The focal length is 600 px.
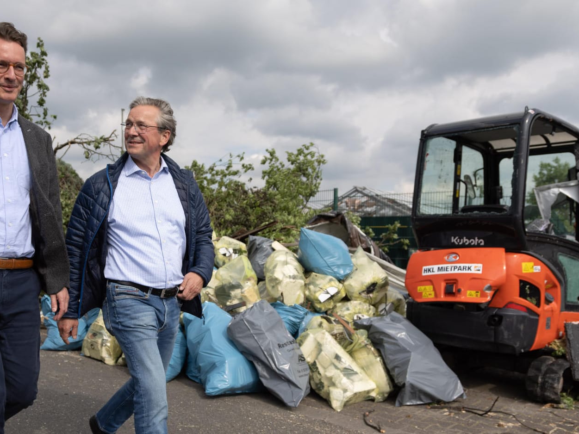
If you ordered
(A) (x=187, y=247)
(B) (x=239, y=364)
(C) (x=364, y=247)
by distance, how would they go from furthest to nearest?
(C) (x=364, y=247) → (B) (x=239, y=364) → (A) (x=187, y=247)

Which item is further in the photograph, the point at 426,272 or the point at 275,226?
the point at 275,226

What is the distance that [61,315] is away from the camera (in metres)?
2.66

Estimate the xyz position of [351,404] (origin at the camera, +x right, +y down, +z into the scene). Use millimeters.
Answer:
(473, 1422, 4572)

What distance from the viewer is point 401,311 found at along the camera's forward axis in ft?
20.7

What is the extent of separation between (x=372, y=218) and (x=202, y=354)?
6.05 meters

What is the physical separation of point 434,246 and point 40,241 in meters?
3.65

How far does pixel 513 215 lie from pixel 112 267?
3309 millimetres

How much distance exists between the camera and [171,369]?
16.3 ft

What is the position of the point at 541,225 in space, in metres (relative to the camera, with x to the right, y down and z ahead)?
(2.14, 0.07, 5.18)

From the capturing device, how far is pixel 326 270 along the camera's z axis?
238 inches

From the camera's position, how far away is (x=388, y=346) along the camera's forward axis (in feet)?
15.7

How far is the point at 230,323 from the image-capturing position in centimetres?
479

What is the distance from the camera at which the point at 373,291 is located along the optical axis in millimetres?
6027

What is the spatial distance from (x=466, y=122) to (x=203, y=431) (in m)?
3.38

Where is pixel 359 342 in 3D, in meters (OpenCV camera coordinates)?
(0.58, 1.03, 4.94)

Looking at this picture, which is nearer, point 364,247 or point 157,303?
point 157,303

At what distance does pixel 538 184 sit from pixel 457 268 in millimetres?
1155

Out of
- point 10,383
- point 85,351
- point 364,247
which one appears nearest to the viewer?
point 10,383

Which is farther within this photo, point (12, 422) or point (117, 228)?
point (12, 422)

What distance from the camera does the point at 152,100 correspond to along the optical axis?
9.57ft

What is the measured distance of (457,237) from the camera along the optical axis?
16.9 feet

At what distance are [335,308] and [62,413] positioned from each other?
2.71 m
